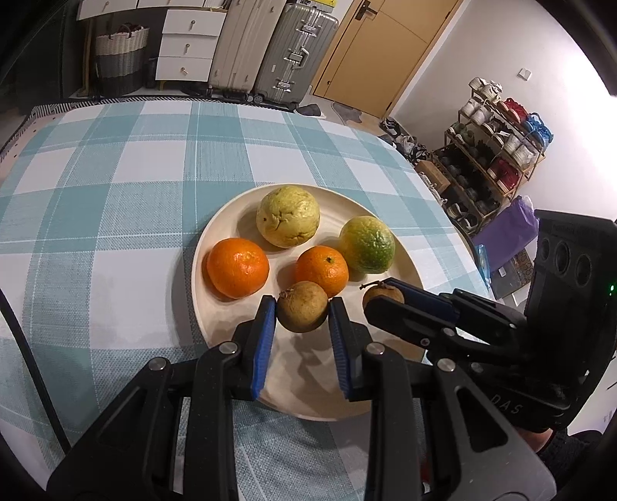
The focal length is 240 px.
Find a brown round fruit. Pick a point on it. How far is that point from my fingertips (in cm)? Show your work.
Where the fingertips would meet: at (302, 303), depth ≈ 13.1 cm
Brown round fruit: at (300, 305), depth ≈ 11.4 cm
Forward = object depth - fingertip depth = 11.4 - 13.1 = -1.7 cm
Right of the fingertips ≈ -0.1 cm
Down from the fingertips ≈ -0.3 cm
Total distance = √(forward² + right² + down²) = √((-1.7)² + (-0.1)² + (-0.3)²) = 1.7 cm
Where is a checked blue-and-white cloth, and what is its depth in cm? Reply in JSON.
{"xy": [110, 195], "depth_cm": 16.1}
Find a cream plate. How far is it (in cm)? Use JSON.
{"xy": [300, 387], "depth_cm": 13.6}
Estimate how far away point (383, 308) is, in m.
0.124
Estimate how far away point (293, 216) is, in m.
0.165
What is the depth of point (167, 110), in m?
0.262
